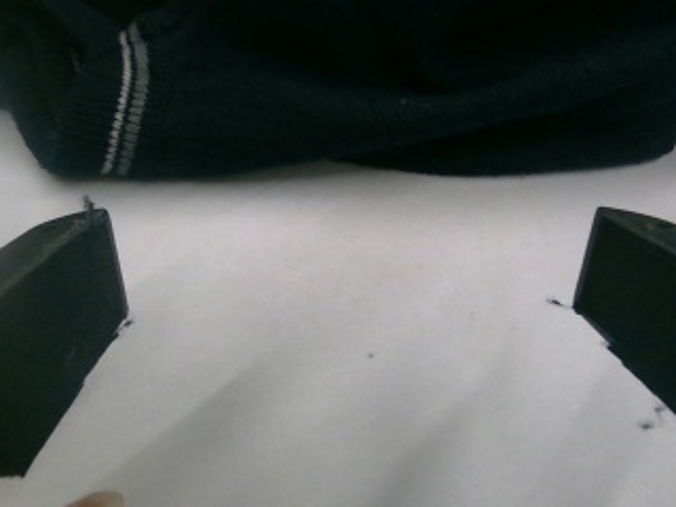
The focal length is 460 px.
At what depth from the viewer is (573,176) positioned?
191mm

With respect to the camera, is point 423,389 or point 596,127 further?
point 596,127

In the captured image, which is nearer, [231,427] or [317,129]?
[231,427]

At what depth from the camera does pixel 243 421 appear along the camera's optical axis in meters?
0.110

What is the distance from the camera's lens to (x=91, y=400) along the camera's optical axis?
107 millimetres

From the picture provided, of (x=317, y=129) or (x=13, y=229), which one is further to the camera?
(x=317, y=129)

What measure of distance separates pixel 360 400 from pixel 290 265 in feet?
0.150

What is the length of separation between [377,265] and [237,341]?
5.0 cm

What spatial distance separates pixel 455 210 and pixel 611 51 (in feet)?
0.329

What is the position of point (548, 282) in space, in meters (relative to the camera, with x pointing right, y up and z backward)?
(0.069, -0.009, -0.153)

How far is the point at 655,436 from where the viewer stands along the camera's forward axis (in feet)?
0.409

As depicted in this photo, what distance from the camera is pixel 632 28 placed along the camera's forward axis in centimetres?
19.3

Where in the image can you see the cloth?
(355, 85)

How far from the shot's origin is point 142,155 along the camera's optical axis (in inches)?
6.08

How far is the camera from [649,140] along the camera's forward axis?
209 millimetres

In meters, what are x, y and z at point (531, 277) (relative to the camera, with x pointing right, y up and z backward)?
(0.064, -0.008, -0.153)

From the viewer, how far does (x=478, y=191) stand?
0.176m

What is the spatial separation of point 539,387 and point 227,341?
8.7 cm
